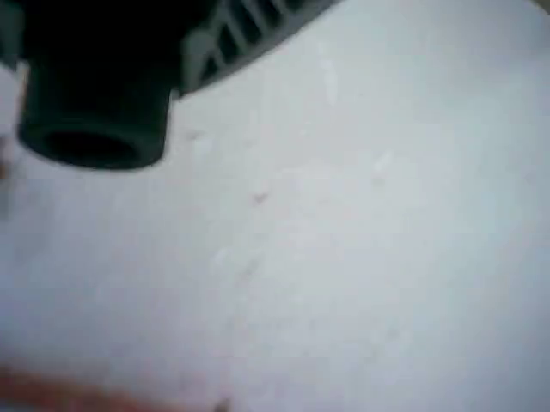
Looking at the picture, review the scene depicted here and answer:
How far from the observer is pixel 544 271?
0.213 m
